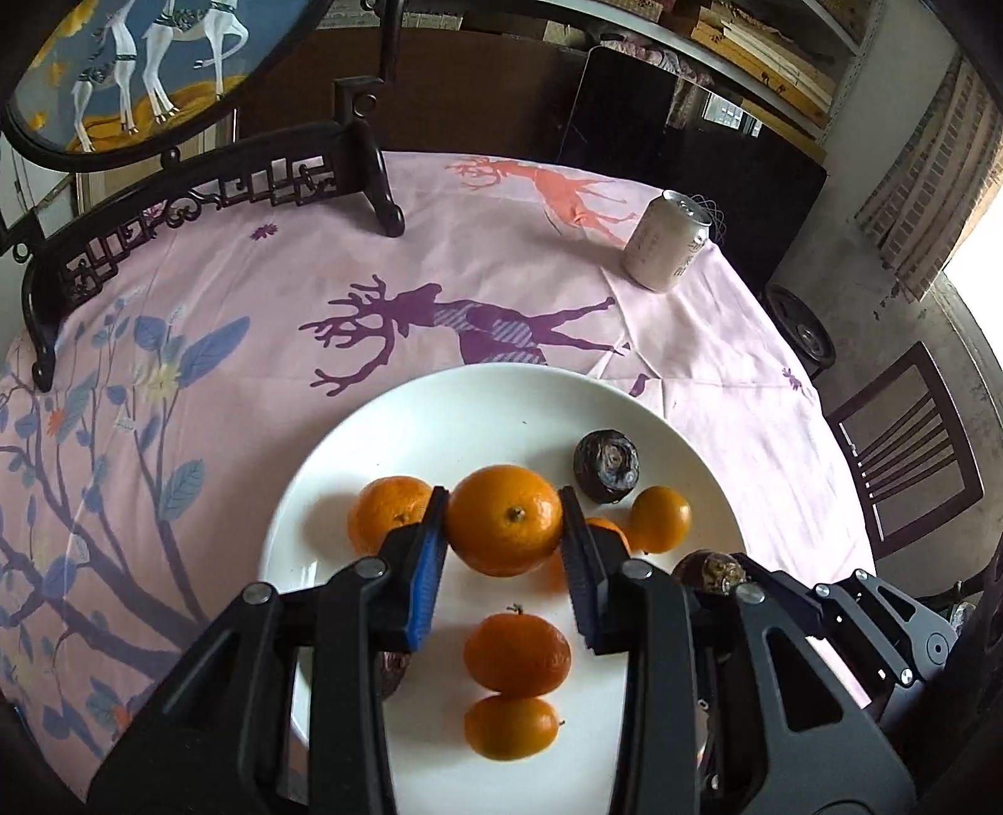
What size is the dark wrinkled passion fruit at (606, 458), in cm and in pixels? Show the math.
Real size ≈ 4.2 cm
Edge pixels: (606, 429), (606, 503)
Apparent size = 503 - 429 = 74 px
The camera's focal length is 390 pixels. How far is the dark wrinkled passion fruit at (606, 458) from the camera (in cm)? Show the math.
Depth = focal length · real size / apparent size = 390 · 4.2 / 74 = 22.1 cm
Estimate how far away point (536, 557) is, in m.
0.100
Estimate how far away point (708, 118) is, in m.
1.726
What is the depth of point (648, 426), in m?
0.220
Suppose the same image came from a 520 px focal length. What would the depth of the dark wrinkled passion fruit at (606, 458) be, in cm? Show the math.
Depth = focal length · real size / apparent size = 520 · 4.2 / 74 = 29.5 cm
